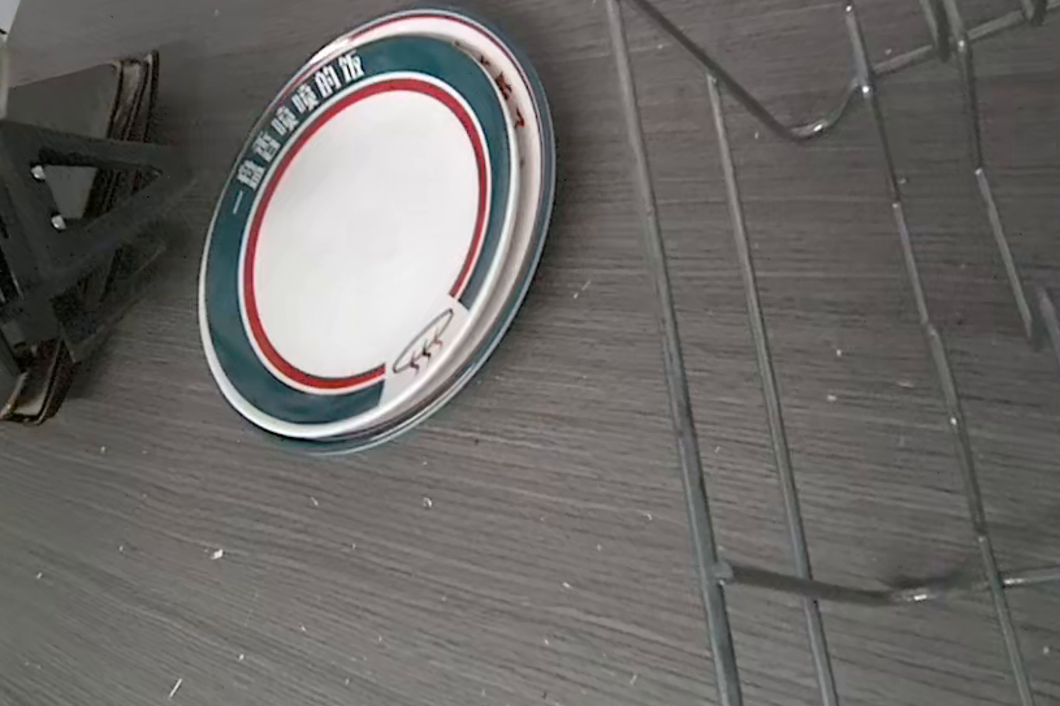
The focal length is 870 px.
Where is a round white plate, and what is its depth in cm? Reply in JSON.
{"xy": [380, 207], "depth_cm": 40.7}
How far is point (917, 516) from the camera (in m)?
0.256
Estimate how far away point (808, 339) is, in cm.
29.0
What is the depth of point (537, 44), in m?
0.401
